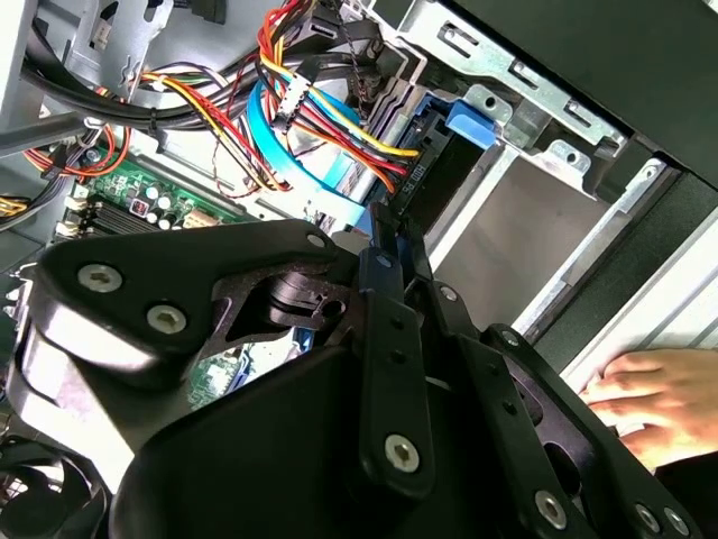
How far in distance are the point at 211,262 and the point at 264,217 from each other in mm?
237

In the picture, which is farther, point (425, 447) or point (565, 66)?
point (565, 66)

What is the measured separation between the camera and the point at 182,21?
0.268 meters

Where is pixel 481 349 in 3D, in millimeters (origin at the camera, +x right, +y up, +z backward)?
(28, -19, -101)

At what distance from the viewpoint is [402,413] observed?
73 millimetres

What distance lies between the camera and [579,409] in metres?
0.103

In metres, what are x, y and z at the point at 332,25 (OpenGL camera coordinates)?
(-0.012, 0.114, -0.208)

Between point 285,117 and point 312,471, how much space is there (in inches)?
4.54

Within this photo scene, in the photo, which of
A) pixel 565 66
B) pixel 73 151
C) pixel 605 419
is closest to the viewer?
pixel 565 66

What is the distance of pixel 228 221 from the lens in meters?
0.310

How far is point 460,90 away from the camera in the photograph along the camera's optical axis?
148 millimetres

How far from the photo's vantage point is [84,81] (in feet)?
0.758

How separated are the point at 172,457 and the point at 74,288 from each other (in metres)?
0.030

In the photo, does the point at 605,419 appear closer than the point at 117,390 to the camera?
No

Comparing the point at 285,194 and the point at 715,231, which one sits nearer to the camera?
the point at 285,194

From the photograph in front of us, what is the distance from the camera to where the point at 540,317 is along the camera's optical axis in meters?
0.170

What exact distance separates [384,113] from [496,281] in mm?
109

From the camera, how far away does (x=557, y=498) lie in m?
0.069

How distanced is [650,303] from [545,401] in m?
0.331

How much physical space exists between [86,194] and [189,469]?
0.297 meters

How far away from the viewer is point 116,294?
70 millimetres

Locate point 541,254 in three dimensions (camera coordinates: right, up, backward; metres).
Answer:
(0.089, 0.006, -0.213)

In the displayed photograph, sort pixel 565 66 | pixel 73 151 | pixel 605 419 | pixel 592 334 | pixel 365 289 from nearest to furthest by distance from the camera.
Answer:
pixel 365 289
pixel 565 66
pixel 592 334
pixel 73 151
pixel 605 419
